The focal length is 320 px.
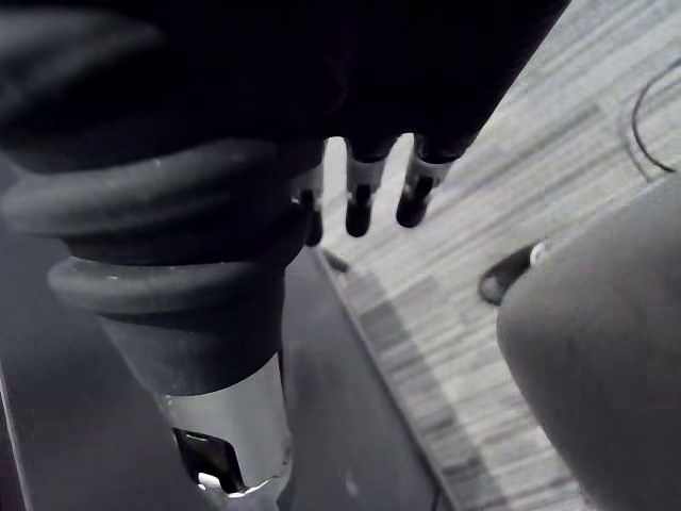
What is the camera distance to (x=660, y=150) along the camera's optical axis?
0.471 m

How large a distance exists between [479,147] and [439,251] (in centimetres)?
19.8

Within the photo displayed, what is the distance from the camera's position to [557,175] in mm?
526

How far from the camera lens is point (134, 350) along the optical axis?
0.063 meters

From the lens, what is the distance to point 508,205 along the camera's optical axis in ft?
1.815

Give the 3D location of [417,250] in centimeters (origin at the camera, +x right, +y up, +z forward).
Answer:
(16.6, 3.5, 61.6)

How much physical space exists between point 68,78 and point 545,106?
685 millimetres

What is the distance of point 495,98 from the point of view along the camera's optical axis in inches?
3.56

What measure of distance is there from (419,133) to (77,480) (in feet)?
0.505

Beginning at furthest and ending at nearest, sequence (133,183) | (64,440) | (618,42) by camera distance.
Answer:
(618,42) → (64,440) → (133,183)

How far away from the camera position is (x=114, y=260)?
0.055 metres

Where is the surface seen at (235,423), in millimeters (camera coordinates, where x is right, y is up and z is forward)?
(-22, -35, 74)

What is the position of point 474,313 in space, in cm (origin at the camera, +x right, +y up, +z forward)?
(25.1, -7.8, 56.6)

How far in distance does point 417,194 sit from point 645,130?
1.873 feet

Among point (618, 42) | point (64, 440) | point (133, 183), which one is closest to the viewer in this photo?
point (133, 183)

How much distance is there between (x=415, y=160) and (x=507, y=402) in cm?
54.7

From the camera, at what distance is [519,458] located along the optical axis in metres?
0.523

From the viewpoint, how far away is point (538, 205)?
1.749 ft

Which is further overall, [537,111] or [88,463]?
[537,111]

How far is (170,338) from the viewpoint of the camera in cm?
6.1

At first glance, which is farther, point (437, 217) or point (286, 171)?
point (437, 217)

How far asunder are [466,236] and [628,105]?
0.306m

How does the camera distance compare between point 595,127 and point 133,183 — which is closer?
point 133,183
